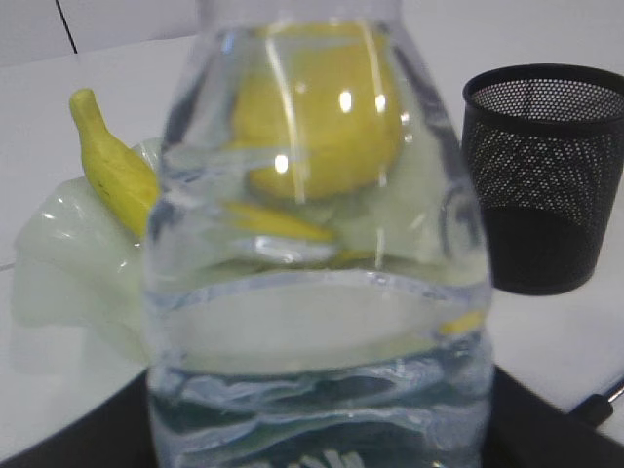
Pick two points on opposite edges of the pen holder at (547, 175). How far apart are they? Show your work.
True span ≈ 13.1 cm
Edges: (543, 64), (543, 294)
Apparent span = 294 - 64 = 230 px
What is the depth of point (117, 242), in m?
0.31
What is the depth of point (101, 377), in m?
0.25
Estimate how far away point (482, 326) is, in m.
0.25
